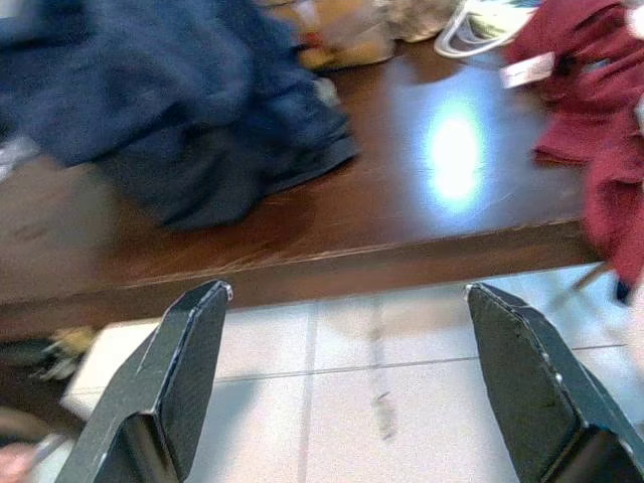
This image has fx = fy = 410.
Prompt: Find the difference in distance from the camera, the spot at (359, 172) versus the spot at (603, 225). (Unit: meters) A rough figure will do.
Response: 0.11 m.

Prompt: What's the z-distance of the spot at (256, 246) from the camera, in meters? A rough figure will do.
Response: 0.34 m.

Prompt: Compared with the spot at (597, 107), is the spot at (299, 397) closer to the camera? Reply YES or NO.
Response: NO.

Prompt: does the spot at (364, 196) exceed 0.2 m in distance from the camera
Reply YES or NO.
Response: YES.

